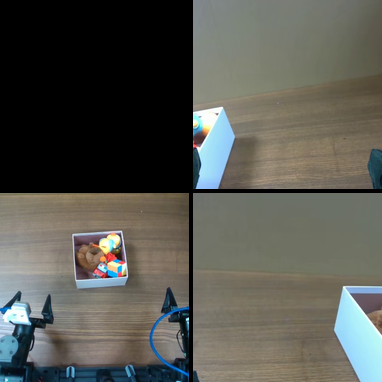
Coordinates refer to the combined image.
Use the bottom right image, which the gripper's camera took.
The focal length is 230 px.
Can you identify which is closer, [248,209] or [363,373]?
[363,373]

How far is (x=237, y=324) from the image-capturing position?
16.31 inches

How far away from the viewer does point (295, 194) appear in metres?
0.55

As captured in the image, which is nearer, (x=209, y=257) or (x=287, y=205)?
(x=287, y=205)

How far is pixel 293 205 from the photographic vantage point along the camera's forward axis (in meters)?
0.56

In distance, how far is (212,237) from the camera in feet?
1.91

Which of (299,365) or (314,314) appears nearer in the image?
(299,365)

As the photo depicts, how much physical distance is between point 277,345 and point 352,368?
4.82 inches

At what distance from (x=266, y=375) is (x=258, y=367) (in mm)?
19

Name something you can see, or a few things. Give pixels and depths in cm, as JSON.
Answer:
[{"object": "plain wall", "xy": [295, 222], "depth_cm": 57.7}, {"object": "container", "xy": [373, 356], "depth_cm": 27.1}]

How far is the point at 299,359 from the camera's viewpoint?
0.34 meters

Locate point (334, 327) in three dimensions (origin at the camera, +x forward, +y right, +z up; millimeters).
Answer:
(421, 88, -76)

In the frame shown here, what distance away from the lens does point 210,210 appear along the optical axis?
55.4 cm

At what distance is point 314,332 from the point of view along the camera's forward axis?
1.332ft

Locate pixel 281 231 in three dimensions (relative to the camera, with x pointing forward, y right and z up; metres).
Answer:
(0.585, -0.014, 0.138)

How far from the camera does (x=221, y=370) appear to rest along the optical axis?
317 mm

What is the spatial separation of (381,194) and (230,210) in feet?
1.20

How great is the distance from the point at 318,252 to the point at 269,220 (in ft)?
0.49
